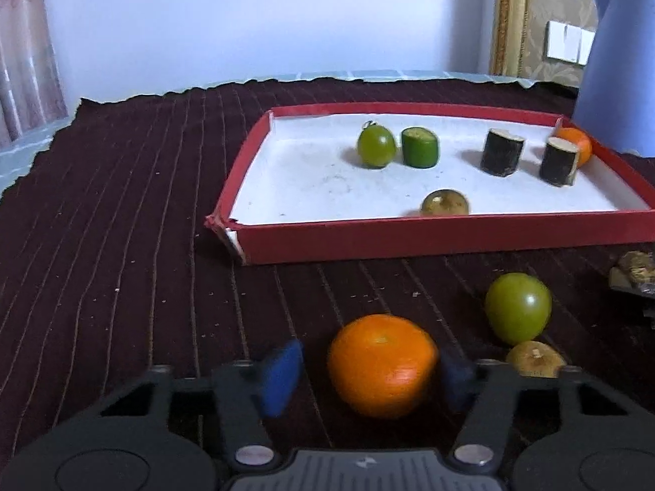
1. Which side is the red tray seen at (259, 240) on compared to the green fruit seen at (517, 300) in the image, right or left?
Left.
2. Compared to the red tray seen at (259, 240), is the brown round fruit seen at (533, 359) down or up on screen?
Down.
3. in the frame, does the red tray seen at (259, 240) sit left or right of the brown round fruit seen at (533, 359)?
Left.
4. The brown round fruit seen at (533, 359) is fixed in place; which horizontal direction should the orange seen at (381, 363) be shifted to reach it?
Right.
5. Is the orange seen at (381, 363) narrower than 0.02 m or not? (yes/no)
No.
6. To be placed on the red tray seen at (259, 240), does the orange seen at (381, 363) have to go down or up in the frame?
Up.
7. Using the orange seen at (381, 363) as the baseline, is the red tray seen at (259, 240) farther from the camera or closer to it?
Farther.
